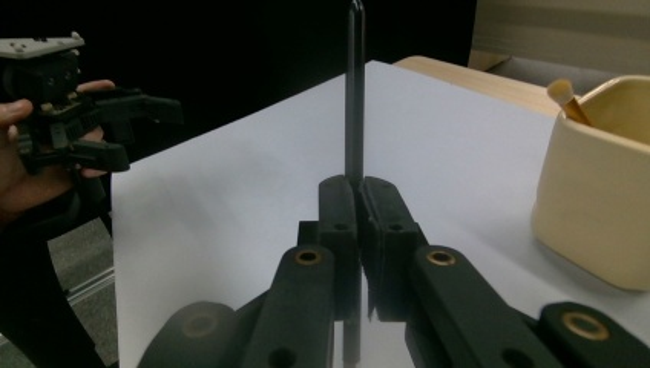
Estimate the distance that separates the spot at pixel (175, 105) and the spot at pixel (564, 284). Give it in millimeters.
370 millimeters

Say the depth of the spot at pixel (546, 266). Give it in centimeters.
24.6 centimeters

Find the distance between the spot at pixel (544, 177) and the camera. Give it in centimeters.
22.8 centimeters

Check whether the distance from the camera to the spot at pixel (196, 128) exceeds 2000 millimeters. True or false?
false

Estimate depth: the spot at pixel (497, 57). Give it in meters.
1.824 meters

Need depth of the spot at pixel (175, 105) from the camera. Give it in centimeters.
33.8 centimeters

